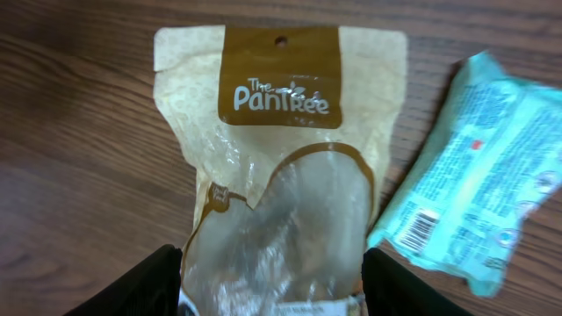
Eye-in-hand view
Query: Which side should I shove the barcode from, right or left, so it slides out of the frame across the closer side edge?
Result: left
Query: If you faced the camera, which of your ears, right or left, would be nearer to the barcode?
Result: left
